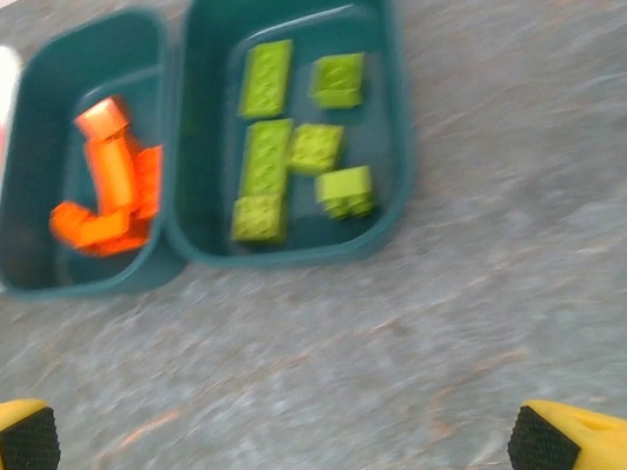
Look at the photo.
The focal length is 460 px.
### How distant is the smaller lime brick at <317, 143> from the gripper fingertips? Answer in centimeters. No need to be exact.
27

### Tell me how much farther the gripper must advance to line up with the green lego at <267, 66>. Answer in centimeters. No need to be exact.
33

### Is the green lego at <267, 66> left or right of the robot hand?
left

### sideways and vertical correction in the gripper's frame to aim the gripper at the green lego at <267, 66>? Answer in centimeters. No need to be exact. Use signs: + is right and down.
-1, -4

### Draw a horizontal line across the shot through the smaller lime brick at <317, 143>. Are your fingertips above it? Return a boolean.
False

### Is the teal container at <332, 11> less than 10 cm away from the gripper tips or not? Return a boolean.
False

